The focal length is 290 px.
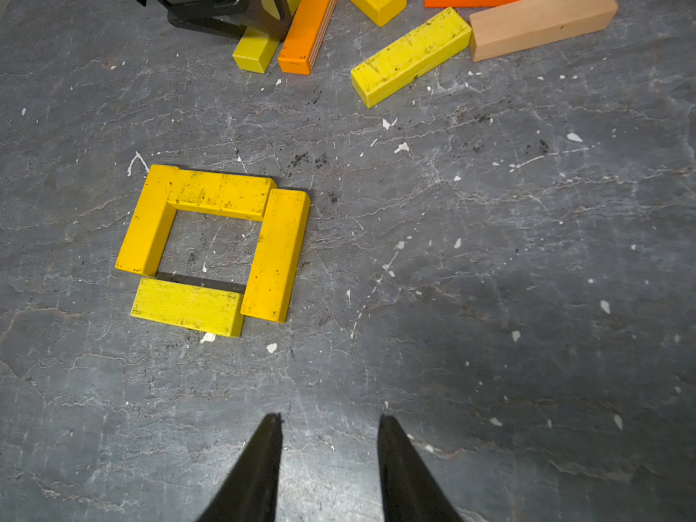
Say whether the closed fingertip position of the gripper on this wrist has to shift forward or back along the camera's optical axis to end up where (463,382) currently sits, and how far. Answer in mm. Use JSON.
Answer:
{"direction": "forward", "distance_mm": 83}

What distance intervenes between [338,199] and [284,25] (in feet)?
0.51

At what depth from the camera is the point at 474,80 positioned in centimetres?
22.8

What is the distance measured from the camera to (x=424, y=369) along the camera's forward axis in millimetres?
184

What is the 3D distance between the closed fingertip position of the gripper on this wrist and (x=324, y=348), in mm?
103

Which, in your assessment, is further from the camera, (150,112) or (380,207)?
(150,112)

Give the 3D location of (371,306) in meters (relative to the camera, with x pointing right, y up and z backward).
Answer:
(0.015, -0.029, -0.198)

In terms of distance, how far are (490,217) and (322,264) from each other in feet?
0.39

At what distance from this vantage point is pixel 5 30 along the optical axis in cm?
37.8

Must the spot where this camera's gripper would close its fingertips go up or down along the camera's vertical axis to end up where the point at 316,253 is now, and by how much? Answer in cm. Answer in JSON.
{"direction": "up", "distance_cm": 5.6}

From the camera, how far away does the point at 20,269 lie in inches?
10.42

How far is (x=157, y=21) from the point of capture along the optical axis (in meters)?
0.32

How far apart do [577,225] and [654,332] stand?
0.07m

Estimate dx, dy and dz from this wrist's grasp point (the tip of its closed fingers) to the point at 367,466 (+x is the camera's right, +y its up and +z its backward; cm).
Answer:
(1.6, -6.4, -8.0)

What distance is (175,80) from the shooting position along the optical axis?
0.29m

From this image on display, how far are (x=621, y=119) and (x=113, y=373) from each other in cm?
40.0

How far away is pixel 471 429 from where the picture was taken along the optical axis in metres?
0.17

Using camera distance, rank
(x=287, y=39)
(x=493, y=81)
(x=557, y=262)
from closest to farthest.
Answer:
(x=557, y=262), (x=493, y=81), (x=287, y=39)

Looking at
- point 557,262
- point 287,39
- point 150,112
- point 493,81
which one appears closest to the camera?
point 557,262

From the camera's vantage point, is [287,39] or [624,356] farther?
[287,39]

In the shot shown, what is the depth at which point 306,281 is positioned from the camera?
0.21 meters

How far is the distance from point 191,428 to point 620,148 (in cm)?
33.4

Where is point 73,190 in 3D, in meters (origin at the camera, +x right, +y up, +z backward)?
(-0.274, 0.065, -0.276)

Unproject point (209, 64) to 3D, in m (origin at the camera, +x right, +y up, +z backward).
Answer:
(-0.138, 0.183, -0.284)

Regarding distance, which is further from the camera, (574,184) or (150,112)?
(150,112)

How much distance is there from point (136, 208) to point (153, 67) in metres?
0.17

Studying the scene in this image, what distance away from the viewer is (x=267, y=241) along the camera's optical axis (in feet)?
0.68
